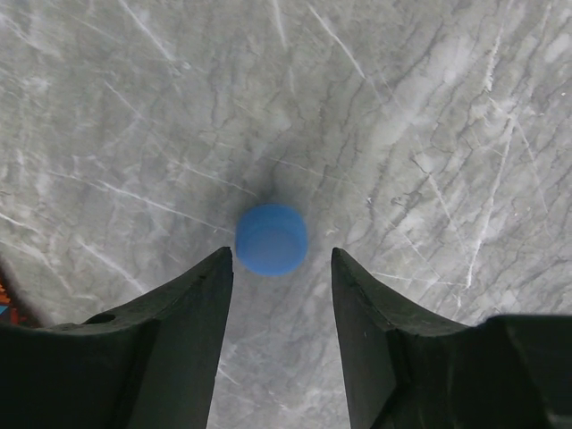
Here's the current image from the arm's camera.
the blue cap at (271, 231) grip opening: 3.0 centimeters
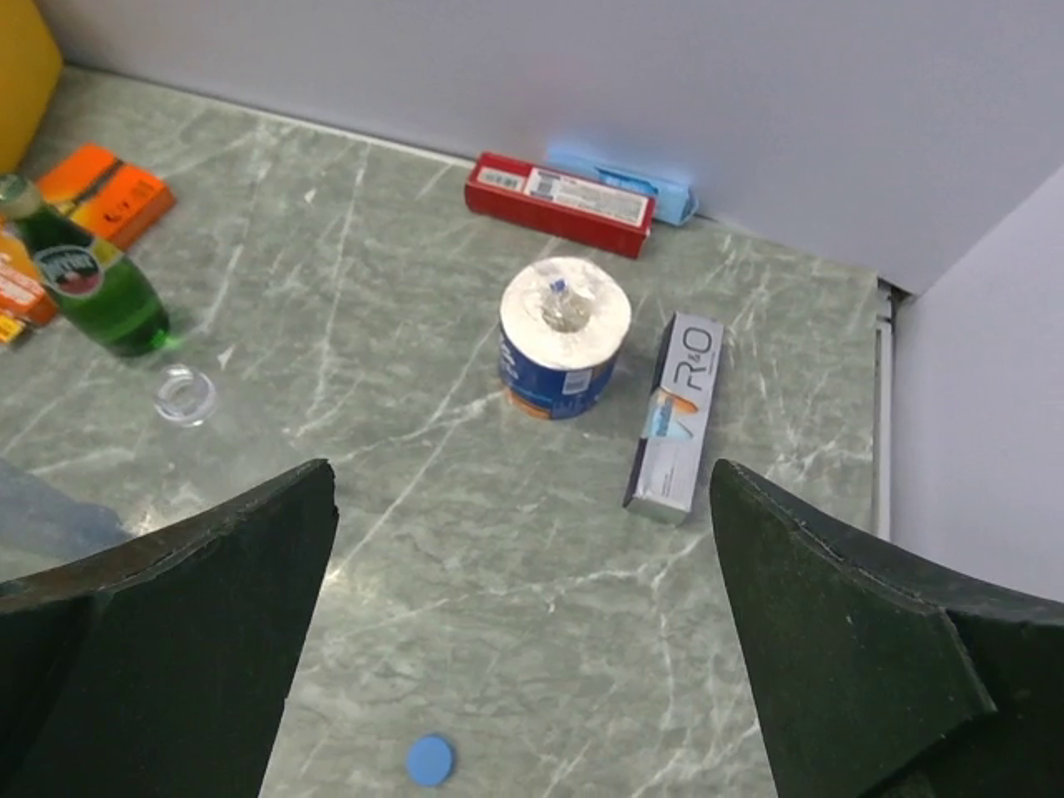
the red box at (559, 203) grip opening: 6.2 centimeters
